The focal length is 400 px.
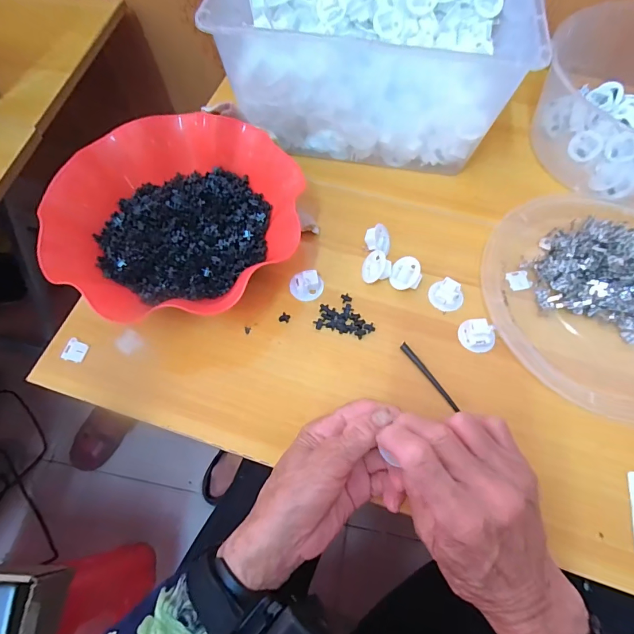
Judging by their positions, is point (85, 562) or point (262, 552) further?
point (85, 562)

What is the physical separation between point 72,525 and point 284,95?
0.782 meters

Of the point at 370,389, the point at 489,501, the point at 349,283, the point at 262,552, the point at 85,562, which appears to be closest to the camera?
the point at 489,501

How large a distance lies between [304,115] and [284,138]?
0.042 meters

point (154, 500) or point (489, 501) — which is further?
point (154, 500)

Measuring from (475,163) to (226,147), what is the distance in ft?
0.920

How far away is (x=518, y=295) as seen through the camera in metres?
0.379

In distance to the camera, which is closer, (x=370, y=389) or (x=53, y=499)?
(x=370, y=389)

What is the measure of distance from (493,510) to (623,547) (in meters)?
0.163

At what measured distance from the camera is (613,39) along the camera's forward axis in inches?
20.99

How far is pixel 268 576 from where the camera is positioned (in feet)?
0.821

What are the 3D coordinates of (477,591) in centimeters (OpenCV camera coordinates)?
(9.4, 16.2, 23.4)

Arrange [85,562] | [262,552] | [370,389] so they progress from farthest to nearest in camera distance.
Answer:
1. [85,562]
2. [370,389]
3. [262,552]

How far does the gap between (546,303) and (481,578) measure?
0.249m

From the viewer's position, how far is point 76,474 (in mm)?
731

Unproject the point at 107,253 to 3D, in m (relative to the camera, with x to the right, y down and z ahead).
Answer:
(-0.190, -0.058, 0.356)

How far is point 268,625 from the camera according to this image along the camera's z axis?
0.814ft

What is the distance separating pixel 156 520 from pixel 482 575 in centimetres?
65.6

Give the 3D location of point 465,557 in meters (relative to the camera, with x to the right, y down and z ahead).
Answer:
(0.085, 0.138, 0.227)

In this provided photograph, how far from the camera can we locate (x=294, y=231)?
0.337 meters

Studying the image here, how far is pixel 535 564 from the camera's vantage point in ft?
0.770

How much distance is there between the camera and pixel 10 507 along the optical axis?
0.682m

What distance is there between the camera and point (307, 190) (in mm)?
422
